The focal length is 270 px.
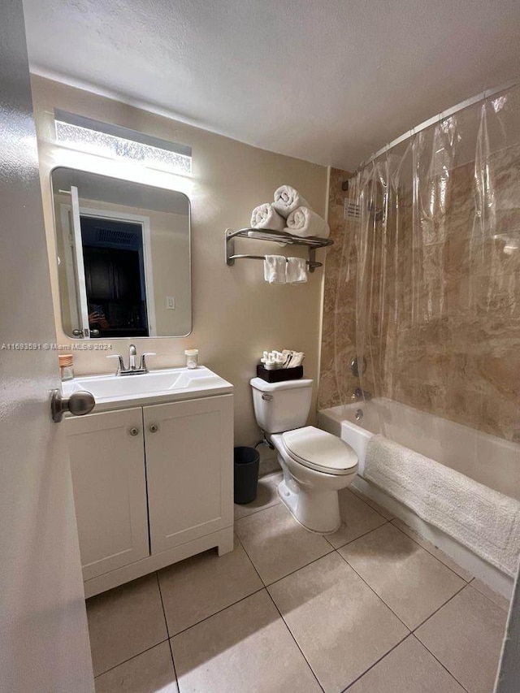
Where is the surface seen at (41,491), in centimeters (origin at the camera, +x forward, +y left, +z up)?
(50, 40, -27)

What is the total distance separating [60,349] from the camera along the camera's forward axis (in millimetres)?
1338

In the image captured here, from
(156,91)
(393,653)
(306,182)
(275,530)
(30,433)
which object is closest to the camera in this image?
(30,433)

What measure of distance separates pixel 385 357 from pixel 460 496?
914 millimetres

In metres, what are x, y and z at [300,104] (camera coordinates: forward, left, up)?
(1.34, -0.20, 1.21)

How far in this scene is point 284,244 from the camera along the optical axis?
1.78 m

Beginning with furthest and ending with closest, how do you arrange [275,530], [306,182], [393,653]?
[306,182] → [275,530] → [393,653]

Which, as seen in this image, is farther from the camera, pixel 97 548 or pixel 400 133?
pixel 400 133

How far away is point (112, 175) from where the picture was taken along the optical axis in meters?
1.35

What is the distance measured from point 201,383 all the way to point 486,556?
1477mm

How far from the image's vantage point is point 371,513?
5.34 ft

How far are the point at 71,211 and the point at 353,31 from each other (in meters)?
1.39

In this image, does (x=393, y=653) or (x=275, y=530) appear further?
(x=275, y=530)

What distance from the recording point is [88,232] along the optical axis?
4.37ft

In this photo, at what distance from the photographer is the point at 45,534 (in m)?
0.49

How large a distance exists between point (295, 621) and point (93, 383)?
1345mm

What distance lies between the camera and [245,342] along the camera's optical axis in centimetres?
179

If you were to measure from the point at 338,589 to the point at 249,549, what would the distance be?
1.46 ft

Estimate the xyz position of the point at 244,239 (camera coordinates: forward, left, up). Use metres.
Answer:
(1.70, 0.10, 0.68)

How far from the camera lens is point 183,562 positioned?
52.1 inches

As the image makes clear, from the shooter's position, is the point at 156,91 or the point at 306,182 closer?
the point at 156,91

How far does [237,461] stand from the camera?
1.76 meters

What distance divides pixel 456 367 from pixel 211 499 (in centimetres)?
165
